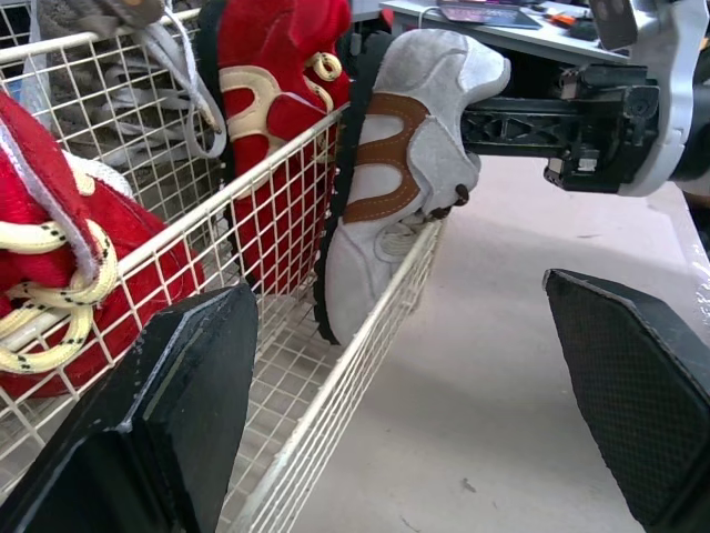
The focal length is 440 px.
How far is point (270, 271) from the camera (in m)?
0.259
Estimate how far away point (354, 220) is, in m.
0.208
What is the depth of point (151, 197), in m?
0.228
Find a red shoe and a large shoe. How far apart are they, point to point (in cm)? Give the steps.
Red shoe: at (282, 77), depth: about 20.4 cm
Large shoe: at (405, 166), depth: about 19.5 cm
Gap in the image plane: about 7.1 cm
Depth gap = 20.4 - 19.5 = 0.9 cm
Total distance = sqrt(gap in the image plane^2 + depth gap^2) = sqrt(7.1^2 + 0.9^2) = 7.2 cm
